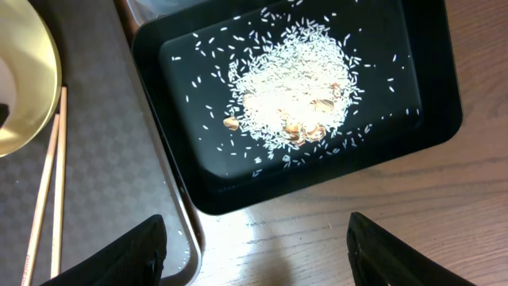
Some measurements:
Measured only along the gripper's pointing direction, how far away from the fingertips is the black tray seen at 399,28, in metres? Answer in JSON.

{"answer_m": 0.215}

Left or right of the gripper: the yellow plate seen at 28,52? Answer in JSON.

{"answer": "left"}

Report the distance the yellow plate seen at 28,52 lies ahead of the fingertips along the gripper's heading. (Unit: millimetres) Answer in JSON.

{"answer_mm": 188}

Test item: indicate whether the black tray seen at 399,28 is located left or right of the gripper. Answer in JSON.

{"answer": "right"}

